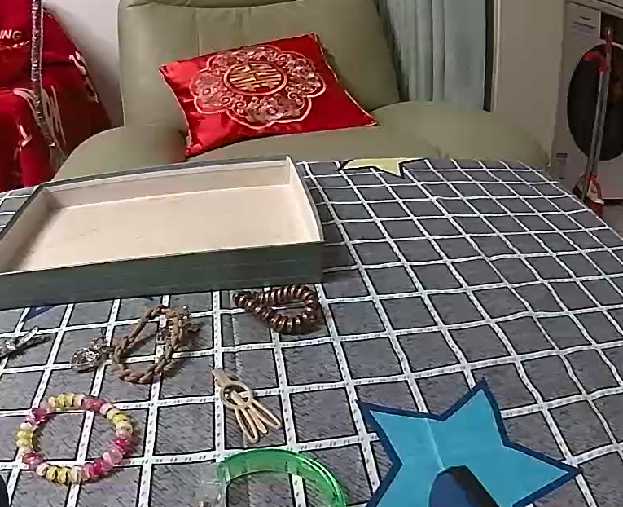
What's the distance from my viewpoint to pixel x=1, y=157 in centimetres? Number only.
88.6
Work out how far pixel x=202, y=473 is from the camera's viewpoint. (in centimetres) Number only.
23.3
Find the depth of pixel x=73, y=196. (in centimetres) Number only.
52.5
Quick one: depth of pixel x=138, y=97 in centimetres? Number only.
125.8
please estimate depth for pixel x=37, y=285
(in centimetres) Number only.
34.8
